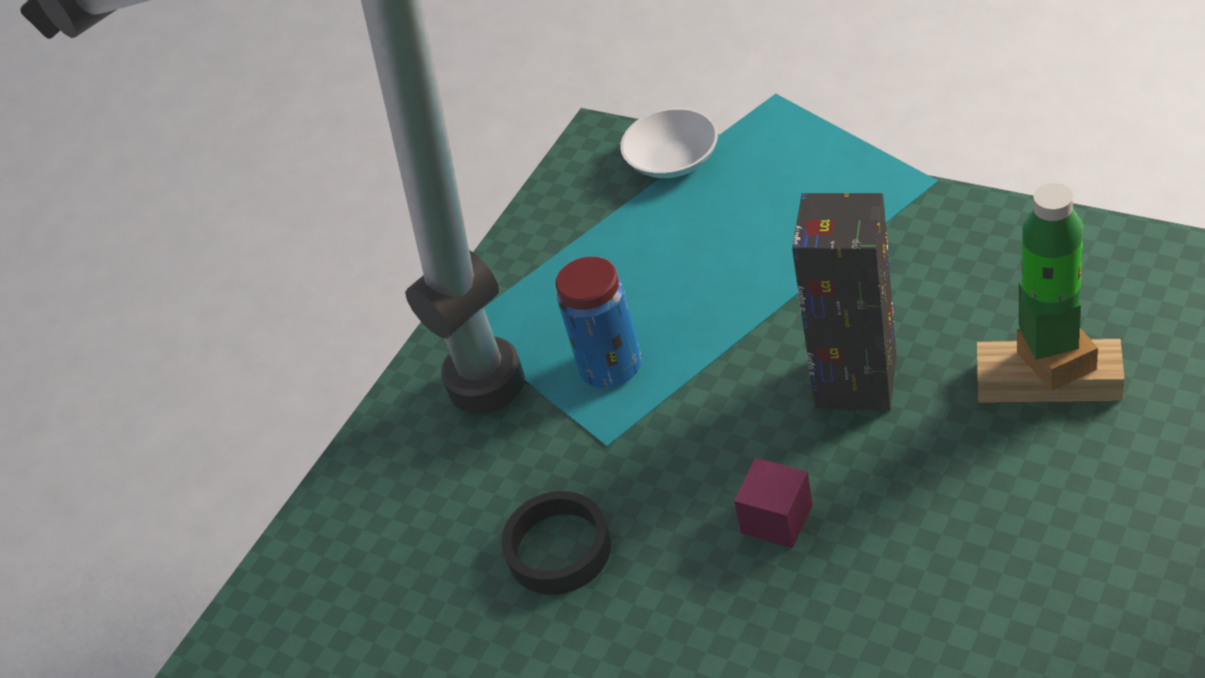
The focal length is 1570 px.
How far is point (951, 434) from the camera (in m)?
1.38
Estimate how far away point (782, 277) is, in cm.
154.7
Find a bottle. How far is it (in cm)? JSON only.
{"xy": [1052, 251], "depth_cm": 124.9}
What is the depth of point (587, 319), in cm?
141.7
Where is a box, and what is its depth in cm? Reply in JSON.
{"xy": [845, 299], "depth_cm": 131.5}
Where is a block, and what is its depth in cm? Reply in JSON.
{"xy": [774, 503], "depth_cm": 130.9}
